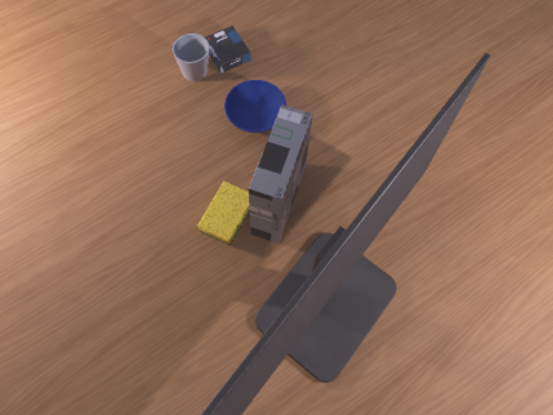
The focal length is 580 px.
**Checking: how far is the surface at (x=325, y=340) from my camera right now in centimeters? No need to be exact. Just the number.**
101

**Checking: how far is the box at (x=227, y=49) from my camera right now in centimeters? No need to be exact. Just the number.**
121

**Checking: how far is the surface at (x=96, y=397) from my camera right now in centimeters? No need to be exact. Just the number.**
98

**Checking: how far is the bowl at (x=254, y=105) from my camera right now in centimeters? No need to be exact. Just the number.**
119

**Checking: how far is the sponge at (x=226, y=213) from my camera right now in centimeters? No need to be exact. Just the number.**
107

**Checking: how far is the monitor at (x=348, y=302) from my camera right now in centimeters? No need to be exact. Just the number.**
103

